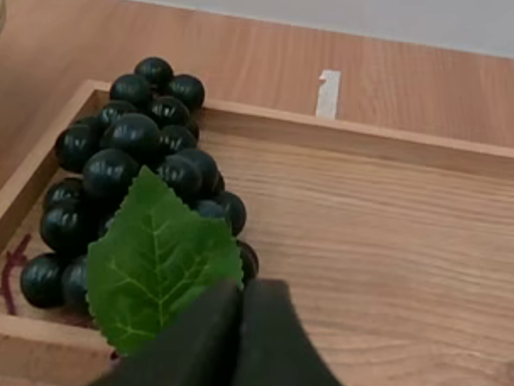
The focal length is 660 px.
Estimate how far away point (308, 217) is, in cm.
30.9
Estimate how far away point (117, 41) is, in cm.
43.8
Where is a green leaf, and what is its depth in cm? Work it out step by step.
Position in the image: (159, 256)
Endpoints: (109, 345), (198, 215)
Span in the image = sqrt((198 - 109)**2 + (345 - 215)**2) = 158 px
Physical span ~ 5.0 cm
Depth = focal length * physical span / span in the image = 660 * 5.0 / 158 = 20.9 cm
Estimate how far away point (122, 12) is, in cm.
47.0
